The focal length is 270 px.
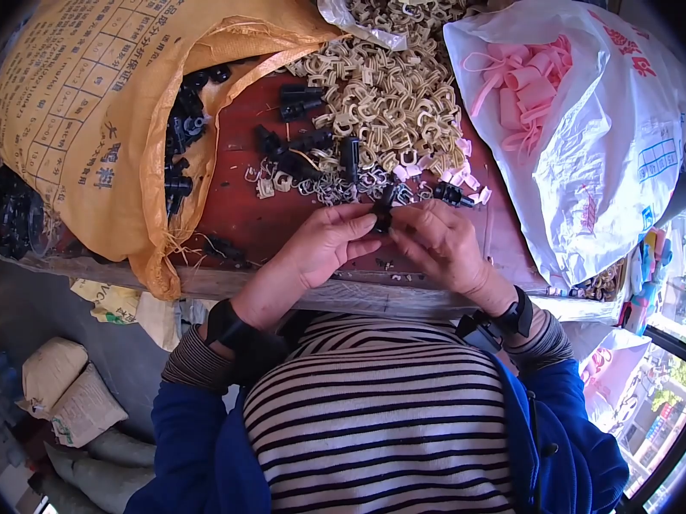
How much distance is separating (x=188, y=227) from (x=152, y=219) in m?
0.074

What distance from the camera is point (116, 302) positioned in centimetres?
83.4

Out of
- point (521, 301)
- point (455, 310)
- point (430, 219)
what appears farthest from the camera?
point (455, 310)

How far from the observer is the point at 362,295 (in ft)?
1.058

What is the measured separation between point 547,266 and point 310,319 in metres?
0.387

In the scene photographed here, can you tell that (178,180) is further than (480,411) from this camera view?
Yes

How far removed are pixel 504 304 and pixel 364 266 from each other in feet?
0.583

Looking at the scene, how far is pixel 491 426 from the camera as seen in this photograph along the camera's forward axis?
5.27 inches

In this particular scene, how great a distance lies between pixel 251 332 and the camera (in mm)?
240

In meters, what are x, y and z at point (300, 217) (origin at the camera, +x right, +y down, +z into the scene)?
(-0.053, -0.050, 0.324)

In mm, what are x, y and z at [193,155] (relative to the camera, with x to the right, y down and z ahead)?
(-206, -143, 305)

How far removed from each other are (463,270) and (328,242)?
0.132 meters

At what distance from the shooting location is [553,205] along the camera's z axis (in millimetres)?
297

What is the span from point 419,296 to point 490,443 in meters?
0.213

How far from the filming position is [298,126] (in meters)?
0.309

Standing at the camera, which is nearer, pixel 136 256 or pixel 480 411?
pixel 480 411

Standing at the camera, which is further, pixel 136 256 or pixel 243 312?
pixel 136 256

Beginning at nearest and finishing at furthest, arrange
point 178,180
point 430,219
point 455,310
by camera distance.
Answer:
point 430,219
point 178,180
point 455,310

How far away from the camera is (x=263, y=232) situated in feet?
1.066

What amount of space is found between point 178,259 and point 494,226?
17.30 inches

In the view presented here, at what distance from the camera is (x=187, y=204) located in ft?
1.014

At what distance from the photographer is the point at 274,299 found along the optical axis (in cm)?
25.9

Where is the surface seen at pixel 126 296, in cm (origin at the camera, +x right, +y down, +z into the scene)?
(-93.3, 15.9, 85.0)
